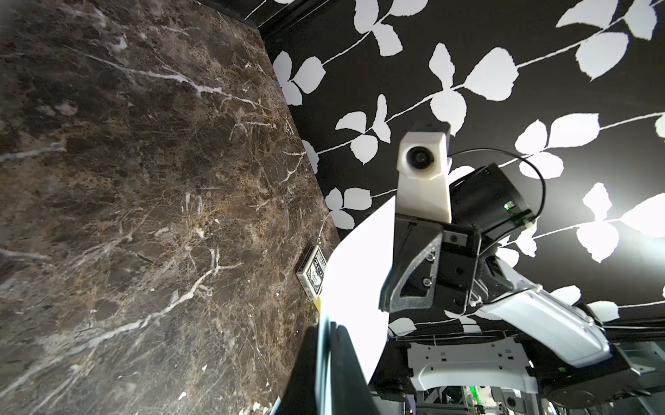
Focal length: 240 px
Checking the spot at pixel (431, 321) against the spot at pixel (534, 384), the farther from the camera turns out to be the spot at pixel (431, 321).
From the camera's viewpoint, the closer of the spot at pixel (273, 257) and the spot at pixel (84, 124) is the spot at pixel (84, 124).
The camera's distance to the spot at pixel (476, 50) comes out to fifty-three centimetres.
